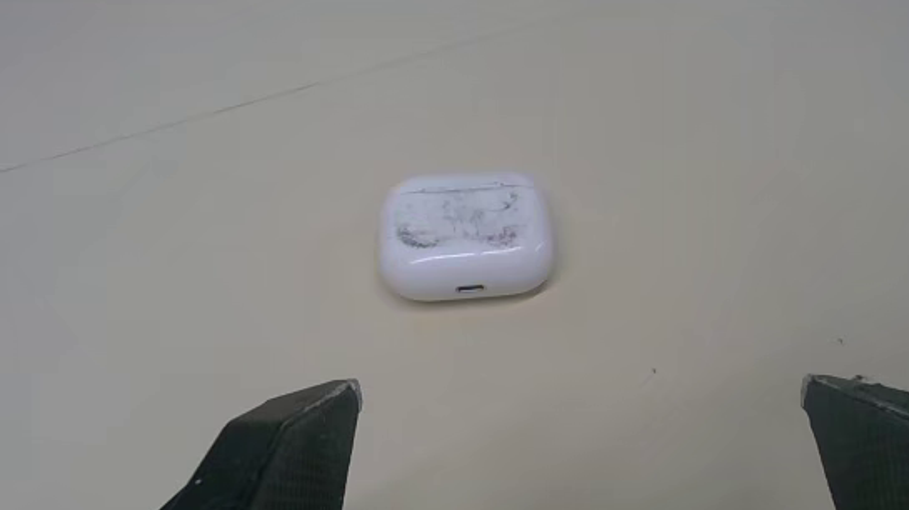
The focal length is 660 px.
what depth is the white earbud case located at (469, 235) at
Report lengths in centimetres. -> 18.7 cm or so.
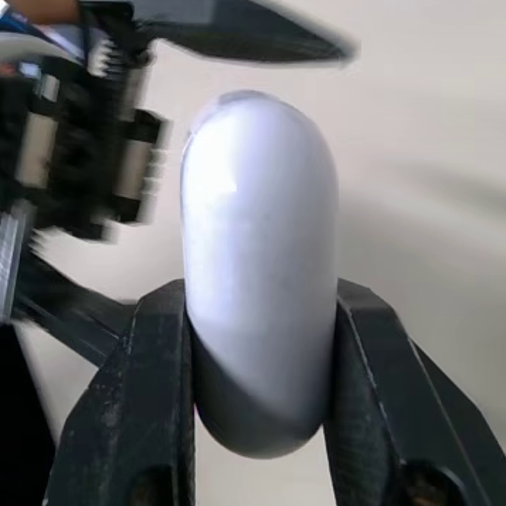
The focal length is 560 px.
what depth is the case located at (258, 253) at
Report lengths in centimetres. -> 7.1 cm or so.
